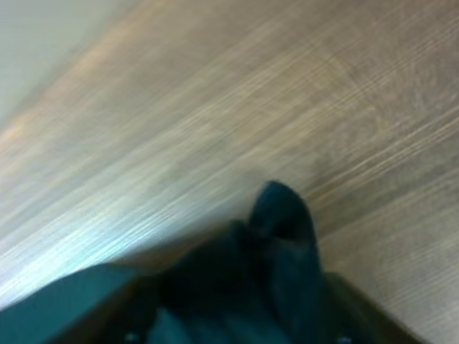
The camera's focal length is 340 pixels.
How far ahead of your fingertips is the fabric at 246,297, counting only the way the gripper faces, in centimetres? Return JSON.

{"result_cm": 9}

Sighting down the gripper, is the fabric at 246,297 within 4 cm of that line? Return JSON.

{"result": false}

